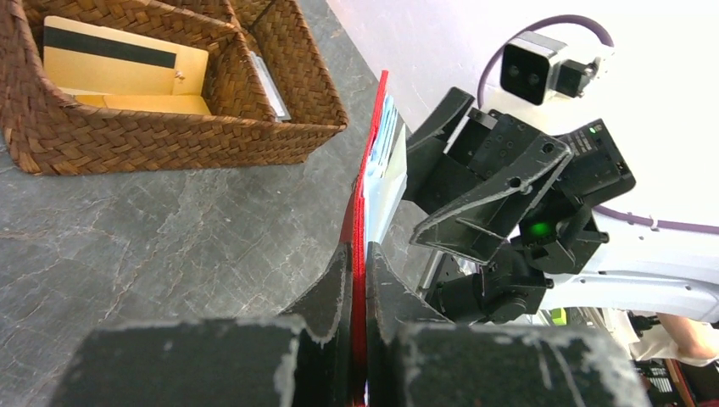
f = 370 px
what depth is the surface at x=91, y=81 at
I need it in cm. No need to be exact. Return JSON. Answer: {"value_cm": 26}
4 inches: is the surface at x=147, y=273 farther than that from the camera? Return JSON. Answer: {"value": true}
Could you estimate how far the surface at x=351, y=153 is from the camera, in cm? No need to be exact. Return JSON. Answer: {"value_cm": 52}
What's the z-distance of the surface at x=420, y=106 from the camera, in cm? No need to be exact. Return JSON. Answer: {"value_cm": 72}
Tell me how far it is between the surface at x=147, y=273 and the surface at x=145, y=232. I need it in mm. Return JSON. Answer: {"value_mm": 30}
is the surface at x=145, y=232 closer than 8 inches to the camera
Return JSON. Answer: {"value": false}
